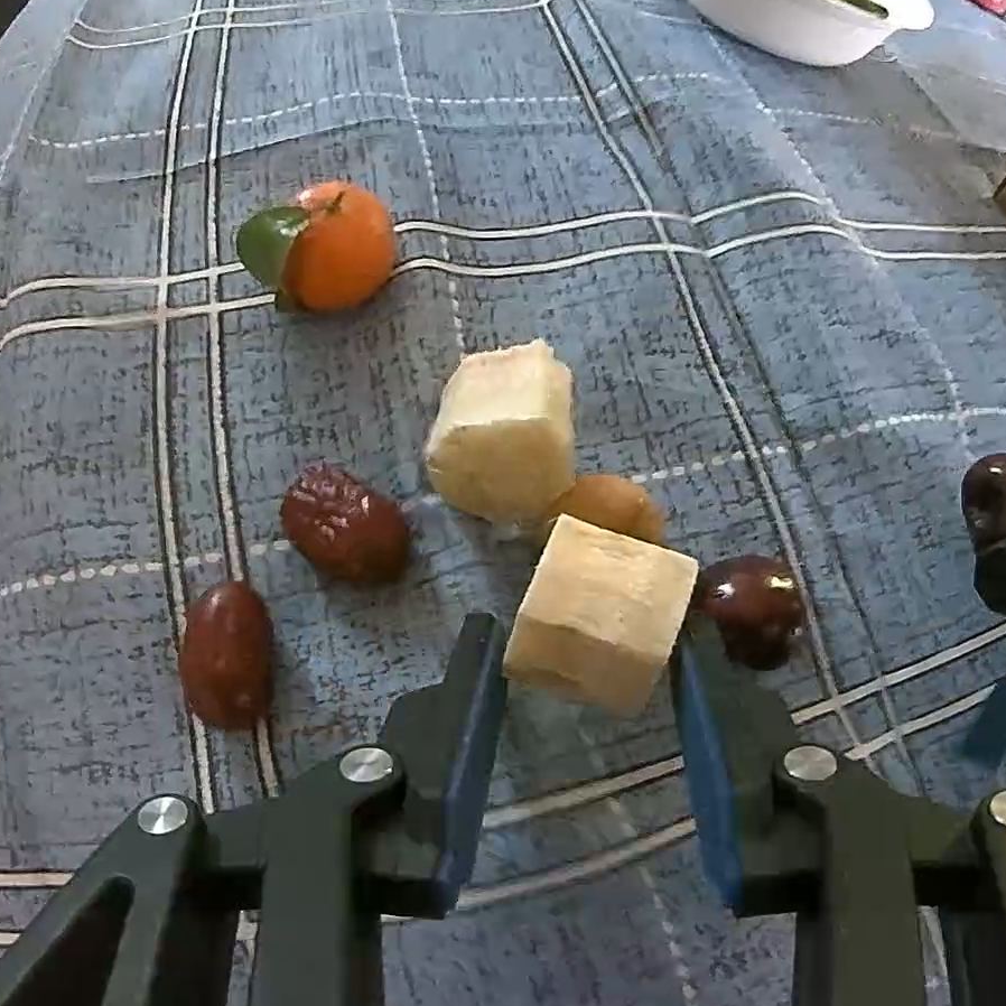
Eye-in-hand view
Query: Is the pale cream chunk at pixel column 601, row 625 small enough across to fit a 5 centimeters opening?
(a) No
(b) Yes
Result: b
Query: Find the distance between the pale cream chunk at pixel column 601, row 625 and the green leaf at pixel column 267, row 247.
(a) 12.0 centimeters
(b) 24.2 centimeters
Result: a
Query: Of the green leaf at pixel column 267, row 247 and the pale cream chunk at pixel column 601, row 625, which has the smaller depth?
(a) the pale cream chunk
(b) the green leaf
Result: a
